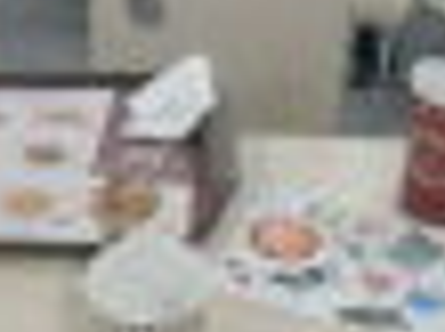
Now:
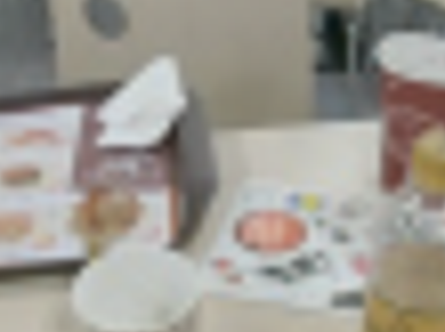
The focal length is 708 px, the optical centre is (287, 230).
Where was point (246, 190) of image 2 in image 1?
[266, 195]
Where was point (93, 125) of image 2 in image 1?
[121, 112]
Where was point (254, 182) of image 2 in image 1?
[274, 188]
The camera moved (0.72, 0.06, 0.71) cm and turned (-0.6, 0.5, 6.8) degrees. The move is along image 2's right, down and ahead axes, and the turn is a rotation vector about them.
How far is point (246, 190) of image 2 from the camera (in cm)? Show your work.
Match in image 1: (266, 195)
Lens distortion: small
Without the rotation = (266, 195) rotated by (0.6, -0.5, -6.8) degrees = (255, 191)
Shift in x = 255 - 246 = 9 px, too small to triangulate
Depth ~ 61.5 cm
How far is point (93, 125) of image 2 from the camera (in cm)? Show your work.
Match in image 1: (121, 112)
Lens distortion: too large to triangulate
Depth ~ 68.9 cm
